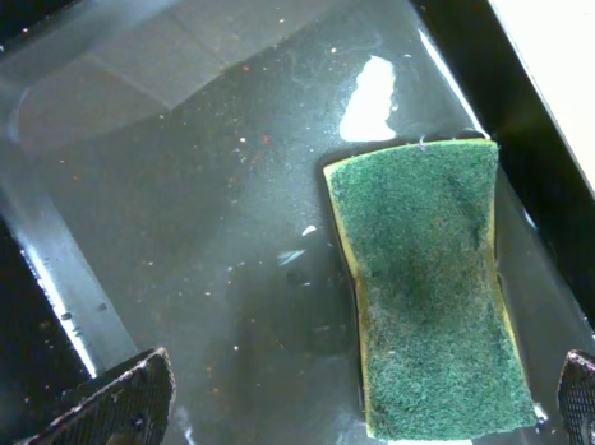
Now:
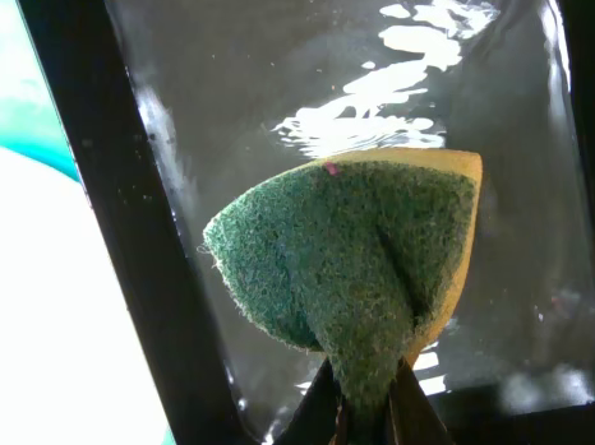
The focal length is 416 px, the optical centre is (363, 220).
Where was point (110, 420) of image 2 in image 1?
out of view
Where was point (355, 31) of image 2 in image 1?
[258, 152]
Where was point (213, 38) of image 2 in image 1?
[111, 198]
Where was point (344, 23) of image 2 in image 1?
[244, 148]
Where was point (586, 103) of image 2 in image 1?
[513, 162]
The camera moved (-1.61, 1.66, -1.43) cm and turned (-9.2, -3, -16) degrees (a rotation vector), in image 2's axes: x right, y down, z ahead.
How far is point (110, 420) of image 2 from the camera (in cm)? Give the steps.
Same point in image 1: out of view, so can't triangulate
Estimated depth ≈ 20.4 cm
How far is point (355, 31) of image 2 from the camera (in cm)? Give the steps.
Same point in image 1: (258, 152)
Lens distortion: small
Corrected for the turn = (258, 152) rotated by (9.2, 3, 16) degrees = (309, 58)
Disparity in x = 309 − 355 = -46 px
Pixels from centre = 309 − 363 = -54 px
Depth = (focal length × move right − pixels from centre × move ahead) ÷ disparity = (416 × (-1.61) − (-54) × (-1.43)) ÷ (-46) = (-669.76 − 77.22) ÷ (-46) = -746.98 ÷ (-46) = 16.2 cm
